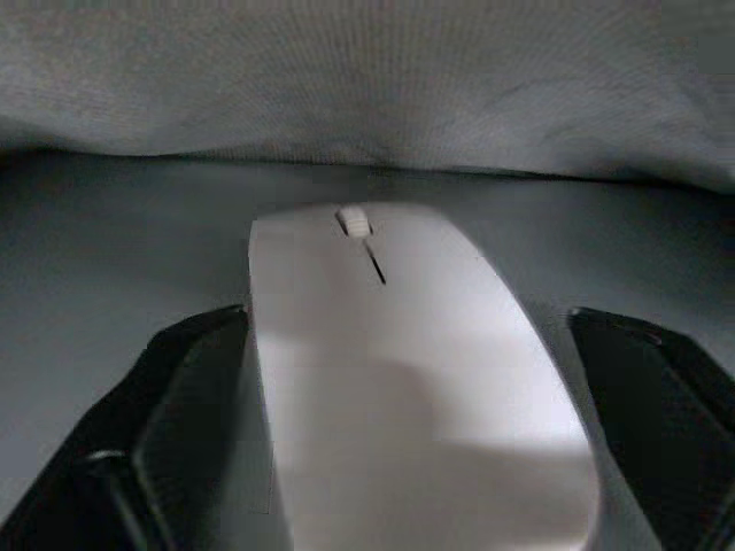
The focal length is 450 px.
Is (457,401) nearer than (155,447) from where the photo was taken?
No

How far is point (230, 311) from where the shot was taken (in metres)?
0.083

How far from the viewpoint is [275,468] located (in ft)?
0.240

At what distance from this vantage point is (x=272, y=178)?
132mm

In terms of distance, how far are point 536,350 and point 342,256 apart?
50 mm

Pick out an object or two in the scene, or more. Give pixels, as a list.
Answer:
- laptop bag [368, 82]

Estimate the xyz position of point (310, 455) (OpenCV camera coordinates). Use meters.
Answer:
(-0.009, 0.029, 0.072)

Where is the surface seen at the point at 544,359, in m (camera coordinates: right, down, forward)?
(0.036, 0.017, 0.091)

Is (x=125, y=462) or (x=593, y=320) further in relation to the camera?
(x=593, y=320)

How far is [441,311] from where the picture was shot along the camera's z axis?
103mm

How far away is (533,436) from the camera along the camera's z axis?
0.248ft

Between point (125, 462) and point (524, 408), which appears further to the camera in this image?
point (524, 408)

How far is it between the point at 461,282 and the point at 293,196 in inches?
1.71

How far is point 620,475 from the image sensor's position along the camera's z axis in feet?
0.228

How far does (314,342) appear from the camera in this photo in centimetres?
9.6

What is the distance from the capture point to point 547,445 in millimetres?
73

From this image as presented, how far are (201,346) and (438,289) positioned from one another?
50mm
